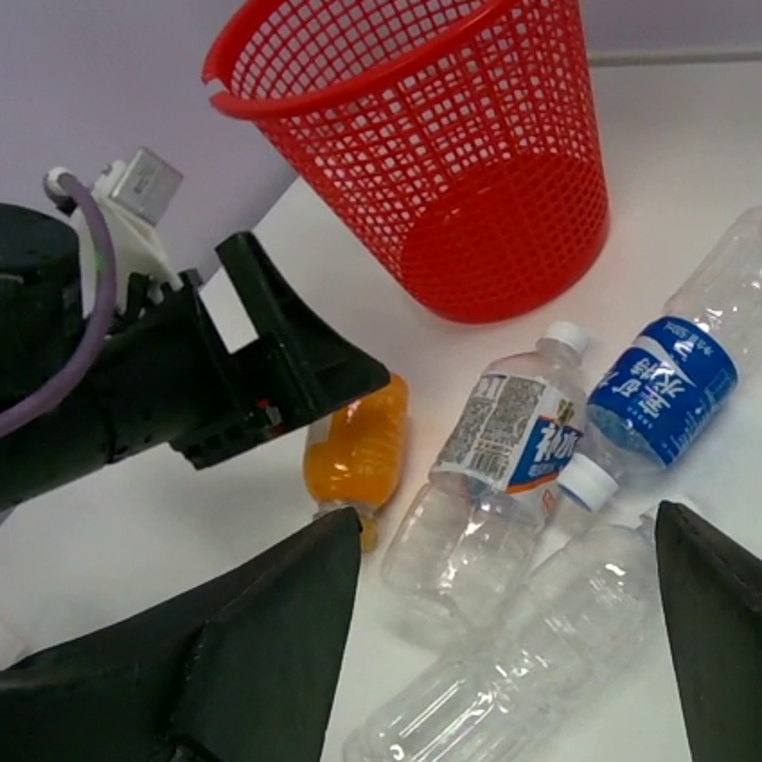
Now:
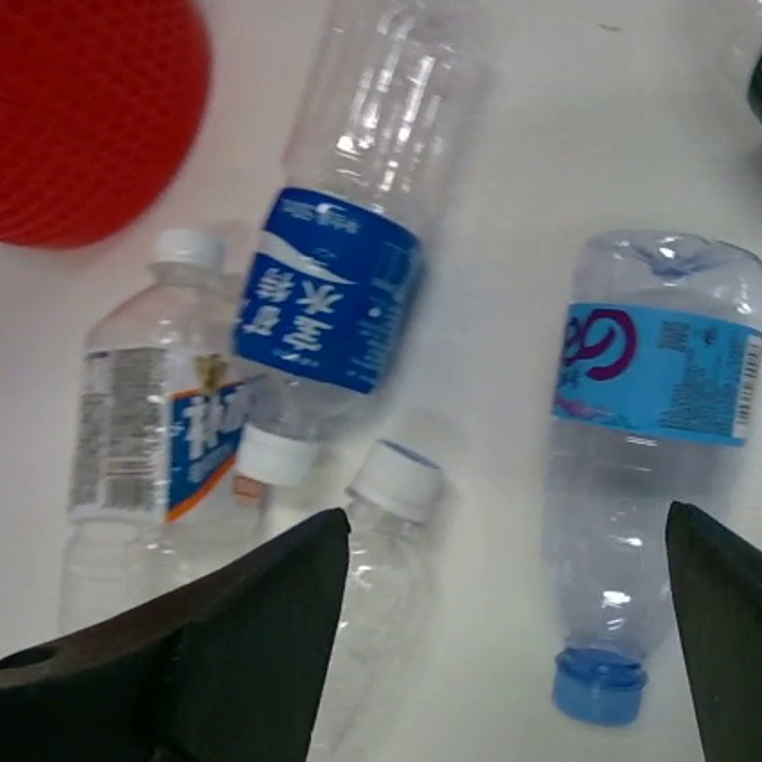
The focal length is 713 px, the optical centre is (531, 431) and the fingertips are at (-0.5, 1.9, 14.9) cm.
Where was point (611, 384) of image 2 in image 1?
out of view
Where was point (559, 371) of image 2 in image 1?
out of view
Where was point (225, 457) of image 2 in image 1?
[550, 471]
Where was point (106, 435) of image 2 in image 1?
[484, 425]
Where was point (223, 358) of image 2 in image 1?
[575, 407]
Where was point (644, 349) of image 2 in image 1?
out of view
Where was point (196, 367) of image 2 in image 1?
[559, 405]
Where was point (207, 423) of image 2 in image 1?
[550, 443]
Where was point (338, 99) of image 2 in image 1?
[723, 275]
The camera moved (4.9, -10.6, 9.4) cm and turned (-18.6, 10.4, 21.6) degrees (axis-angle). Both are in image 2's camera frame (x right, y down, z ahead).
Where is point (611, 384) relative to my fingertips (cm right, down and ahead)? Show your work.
In image 1: out of view, so can't triangulate
Estimated depth: about 21.1 cm
Right of the camera = (x - centre x) * depth / focal length = (611 - 531) * 21.1 / 713 = 2.4 cm
Down from the camera = (y - centre y) * depth / focal length = (384 - 431) * 21.1 / 713 = -1.4 cm
From the fingertips = (right, down, depth) - fingertips = (2.4, -1.4, 21.1) - (-0.5, 1.9, 14.9) = (2.9, -3.3, 6.2) cm
Would closing now pinch that exact spot? no
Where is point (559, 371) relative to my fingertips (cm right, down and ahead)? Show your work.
In image 1: out of view, so can't triangulate
Estimated depth: about 23.2 cm
Right of the camera = (x - centre x) * depth / focal length = (559 - 531) * 23.2 / 713 = 0.9 cm
Down from the camera = (y - centre y) * depth / focal length = (371 - 431) * 23.2 / 713 = -2.0 cm
From the fingertips = (right, down, depth) - fingertips = (0.9, -2.0, 23.2) - (-0.5, 1.9, 14.9) = (1.4, -3.9, 8.3) cm
Would closing now pinch that exact spot? no
